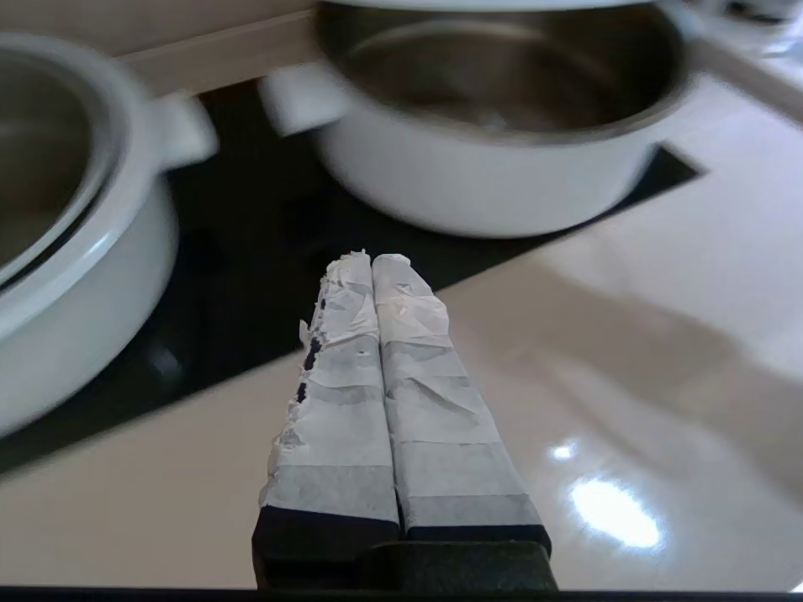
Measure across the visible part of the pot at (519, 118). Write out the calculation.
Physical size ≈ 30.2 cm
Edge pixels: (273, 121), (670, 117)
Size in the image = √((670 - 273)² + (121 - 117)²) = 397 px
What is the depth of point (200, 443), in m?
0.372
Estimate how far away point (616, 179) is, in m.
0.446
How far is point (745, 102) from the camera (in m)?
0.583
